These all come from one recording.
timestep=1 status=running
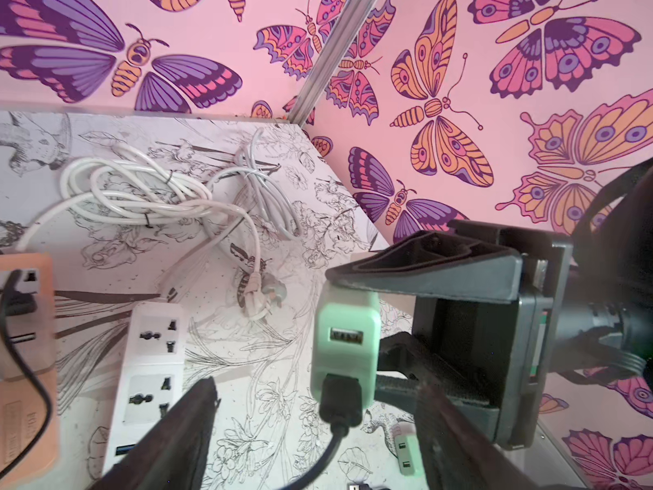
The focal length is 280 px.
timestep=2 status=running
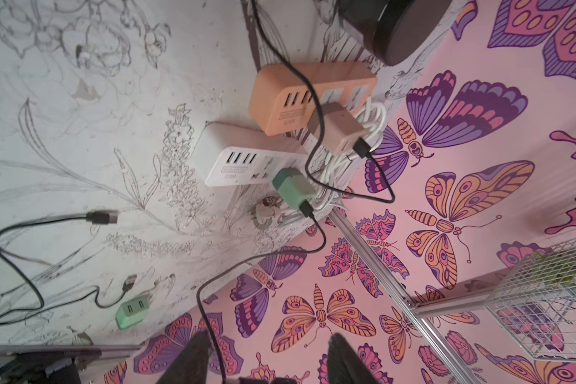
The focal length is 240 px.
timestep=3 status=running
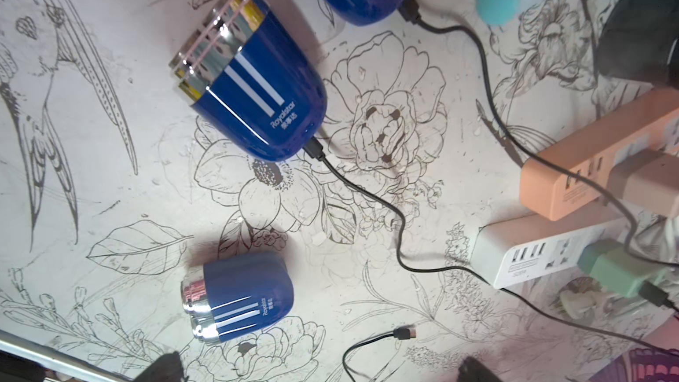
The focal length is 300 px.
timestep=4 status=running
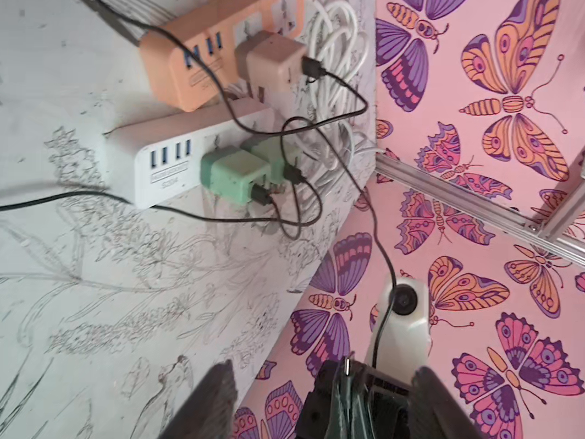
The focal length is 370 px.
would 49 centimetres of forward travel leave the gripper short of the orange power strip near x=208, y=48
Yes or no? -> No.
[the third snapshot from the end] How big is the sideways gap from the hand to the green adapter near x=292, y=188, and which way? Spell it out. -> Right by three centimetres.
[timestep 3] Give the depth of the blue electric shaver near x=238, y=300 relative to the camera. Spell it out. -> Nineteen centimetres.
